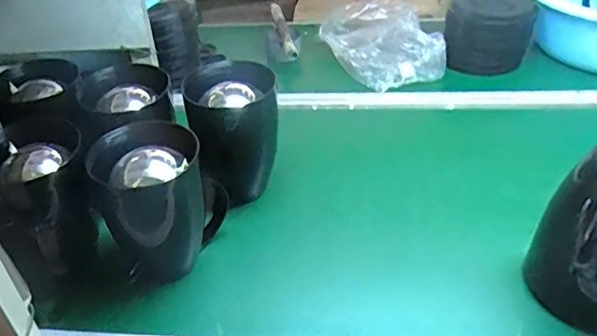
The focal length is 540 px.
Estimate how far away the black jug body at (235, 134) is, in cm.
77.9
